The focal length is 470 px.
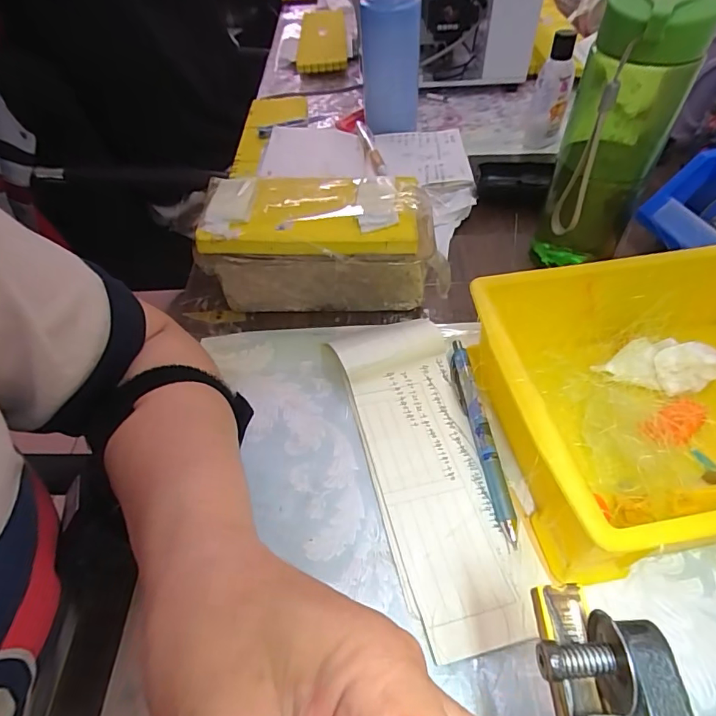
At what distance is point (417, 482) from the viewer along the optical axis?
11.52 inches

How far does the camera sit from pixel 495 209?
0.495 meters

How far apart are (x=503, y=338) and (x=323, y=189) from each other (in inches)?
6.99

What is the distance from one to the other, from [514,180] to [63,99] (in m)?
0.729

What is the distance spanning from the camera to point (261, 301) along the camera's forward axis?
1.285ft

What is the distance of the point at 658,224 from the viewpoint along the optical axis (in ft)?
1.375

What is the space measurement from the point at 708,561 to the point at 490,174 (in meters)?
0.410

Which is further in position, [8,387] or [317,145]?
[317,145]

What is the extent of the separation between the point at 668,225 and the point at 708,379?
0.172 m

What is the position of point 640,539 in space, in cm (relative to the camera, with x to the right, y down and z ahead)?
(12.0, 7.7, 20.1)

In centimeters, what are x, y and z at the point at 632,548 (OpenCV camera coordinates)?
(11.6, 8.0, 20.0)

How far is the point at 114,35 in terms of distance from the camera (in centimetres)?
74.9

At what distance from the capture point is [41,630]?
0.684 ft

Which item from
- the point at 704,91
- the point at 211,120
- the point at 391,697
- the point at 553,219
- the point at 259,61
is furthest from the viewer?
the point at 259,61

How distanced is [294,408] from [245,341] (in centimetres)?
7.9

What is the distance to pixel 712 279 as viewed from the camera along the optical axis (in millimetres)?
324

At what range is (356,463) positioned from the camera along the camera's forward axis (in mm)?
308

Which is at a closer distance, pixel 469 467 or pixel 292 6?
pixel 469 467

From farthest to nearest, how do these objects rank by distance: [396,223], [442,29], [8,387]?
[442,29] → [396,223] → [8,387]

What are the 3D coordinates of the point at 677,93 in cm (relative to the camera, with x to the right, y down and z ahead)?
(20.7, -17.2, 30.8)

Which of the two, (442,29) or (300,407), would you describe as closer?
(300,407)

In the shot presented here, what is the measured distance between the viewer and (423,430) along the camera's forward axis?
31.9 cm

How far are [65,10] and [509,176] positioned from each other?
2.366 feet
